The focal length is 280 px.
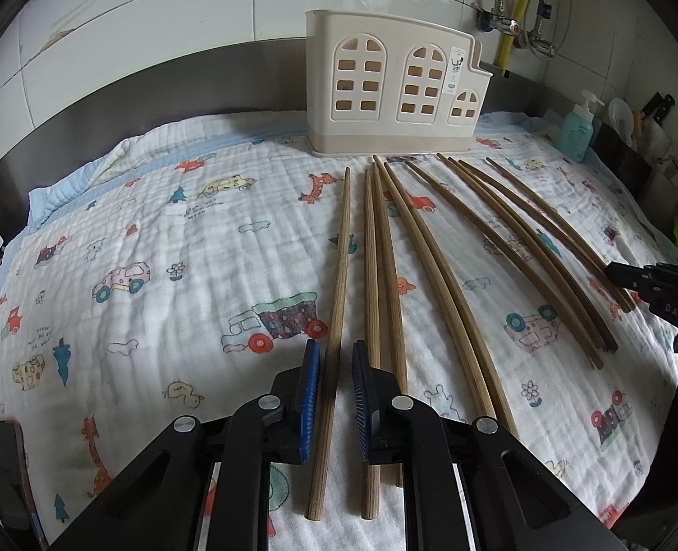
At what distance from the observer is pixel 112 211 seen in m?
0.192

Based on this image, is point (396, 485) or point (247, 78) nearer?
point (396, 485)

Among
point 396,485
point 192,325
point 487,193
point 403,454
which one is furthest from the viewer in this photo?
point 487,193

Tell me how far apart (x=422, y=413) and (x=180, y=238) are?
0.180m

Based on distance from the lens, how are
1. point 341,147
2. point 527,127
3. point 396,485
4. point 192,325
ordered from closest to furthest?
1. point 396,485
2. point 192,325
3. point 341,147
4. point 527,127

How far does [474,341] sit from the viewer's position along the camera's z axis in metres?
0.131

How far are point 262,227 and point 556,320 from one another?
0.209 m

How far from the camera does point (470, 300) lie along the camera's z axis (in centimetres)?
15.0

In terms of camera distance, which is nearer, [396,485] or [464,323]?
[396,485]

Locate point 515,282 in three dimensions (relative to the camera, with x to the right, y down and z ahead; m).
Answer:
(0.118, 0.004, 0.160)

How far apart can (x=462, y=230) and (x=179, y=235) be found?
20.4 centimetres

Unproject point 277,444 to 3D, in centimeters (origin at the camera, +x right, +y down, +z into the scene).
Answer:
(-1.6, 4.4, 6.1)

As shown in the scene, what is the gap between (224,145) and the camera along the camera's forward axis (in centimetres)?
26.2

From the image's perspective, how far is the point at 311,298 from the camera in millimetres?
146

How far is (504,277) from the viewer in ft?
0.533

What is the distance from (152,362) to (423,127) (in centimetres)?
29.4

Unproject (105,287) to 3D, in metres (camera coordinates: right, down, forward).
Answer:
(-0.159, 0.008, 0.140)

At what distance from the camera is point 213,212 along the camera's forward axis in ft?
0.617

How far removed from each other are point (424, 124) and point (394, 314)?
20.4cm

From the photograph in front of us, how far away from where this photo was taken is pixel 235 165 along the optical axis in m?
0.234

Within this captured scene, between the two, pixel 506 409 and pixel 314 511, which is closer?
pixel 314 511

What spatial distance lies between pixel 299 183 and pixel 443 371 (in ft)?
0.567

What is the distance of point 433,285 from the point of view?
0.506ft
